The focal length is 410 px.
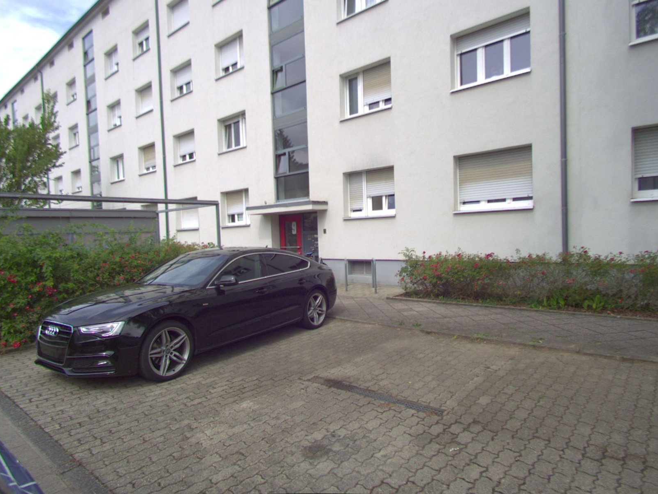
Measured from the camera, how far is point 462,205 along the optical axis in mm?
10104

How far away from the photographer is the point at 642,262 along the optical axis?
25.3ft

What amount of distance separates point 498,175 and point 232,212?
32.6ft

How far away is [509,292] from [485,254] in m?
1.56

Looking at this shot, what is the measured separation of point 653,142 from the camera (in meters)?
7.75

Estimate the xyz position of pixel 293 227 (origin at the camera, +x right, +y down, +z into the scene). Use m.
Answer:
(-1.31, -0.68, 15.05)

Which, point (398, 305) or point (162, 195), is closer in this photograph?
point (398, 305)

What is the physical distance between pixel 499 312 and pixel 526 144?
371 cm

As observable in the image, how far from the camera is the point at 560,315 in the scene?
23.0ft

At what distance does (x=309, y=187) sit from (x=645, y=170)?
823 cm

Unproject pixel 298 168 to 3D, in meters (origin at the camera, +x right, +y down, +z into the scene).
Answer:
(-1.13, -2.87, 15.37)

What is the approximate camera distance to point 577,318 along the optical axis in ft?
22.5

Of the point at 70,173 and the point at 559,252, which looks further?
the point at 70,173

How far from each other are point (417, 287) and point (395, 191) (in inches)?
122

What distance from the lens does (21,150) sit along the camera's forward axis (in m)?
17.6

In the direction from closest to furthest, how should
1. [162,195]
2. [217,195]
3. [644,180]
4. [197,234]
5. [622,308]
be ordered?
[622,308] → [644,180] → [217,195] → [197,234] → [162,195]

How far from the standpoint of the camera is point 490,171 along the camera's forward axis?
9.69 m

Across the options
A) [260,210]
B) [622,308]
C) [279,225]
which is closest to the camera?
[622,308]

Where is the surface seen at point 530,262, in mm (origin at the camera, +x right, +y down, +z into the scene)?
(4327, 309, 8919)

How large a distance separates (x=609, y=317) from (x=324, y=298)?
4.60 metres

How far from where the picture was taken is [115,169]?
22619 millimetres

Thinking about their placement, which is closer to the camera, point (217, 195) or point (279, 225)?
point (279, 225)

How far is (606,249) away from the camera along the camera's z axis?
8.06 metres
